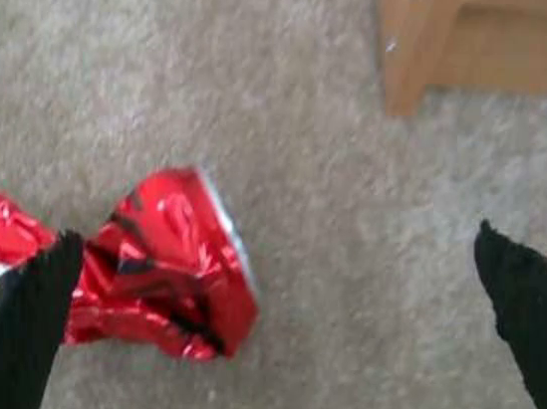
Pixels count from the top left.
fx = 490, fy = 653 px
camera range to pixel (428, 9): 20.2 centimetres.
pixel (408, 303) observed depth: 21.5 centimetres.
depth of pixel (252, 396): 19.6 centimetres.
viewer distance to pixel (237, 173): 22.8 centimetres.
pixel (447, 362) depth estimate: 20.8 centimetres.
